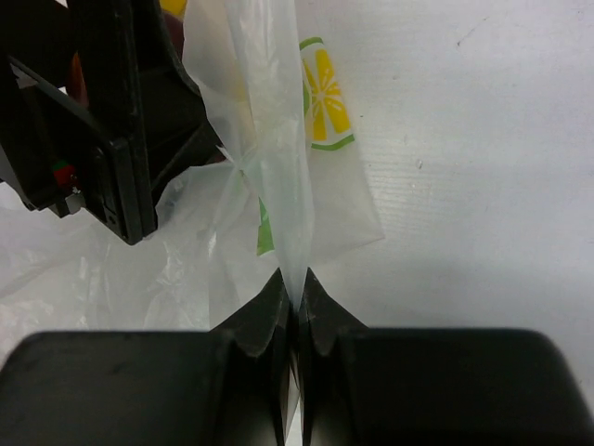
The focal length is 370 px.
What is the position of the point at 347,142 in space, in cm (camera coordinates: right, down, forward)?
(3.0, -4.3, 20.1)

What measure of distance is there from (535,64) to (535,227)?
8.1 cm

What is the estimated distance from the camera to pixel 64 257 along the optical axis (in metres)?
0.275

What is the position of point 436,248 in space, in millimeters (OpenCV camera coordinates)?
(73, 14, 186)

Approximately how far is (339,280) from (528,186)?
0.105 metres

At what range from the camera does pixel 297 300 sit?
10.3 centimetres

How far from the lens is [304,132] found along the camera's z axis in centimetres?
21.2

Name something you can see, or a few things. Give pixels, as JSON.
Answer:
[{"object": "bag", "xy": [270, 139]}]

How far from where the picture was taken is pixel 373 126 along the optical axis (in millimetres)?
198

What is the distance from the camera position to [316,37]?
208 mm

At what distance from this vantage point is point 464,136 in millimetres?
187

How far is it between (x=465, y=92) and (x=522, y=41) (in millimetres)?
36

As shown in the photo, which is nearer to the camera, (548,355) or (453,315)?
(548,355)

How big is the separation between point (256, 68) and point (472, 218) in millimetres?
148

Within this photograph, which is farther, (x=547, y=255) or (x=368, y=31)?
(x=368, y=31)

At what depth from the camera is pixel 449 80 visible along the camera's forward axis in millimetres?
189

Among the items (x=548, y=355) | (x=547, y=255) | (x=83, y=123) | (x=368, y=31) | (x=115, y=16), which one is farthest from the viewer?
(x=368, y=31)

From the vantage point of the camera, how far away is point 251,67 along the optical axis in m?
0.218
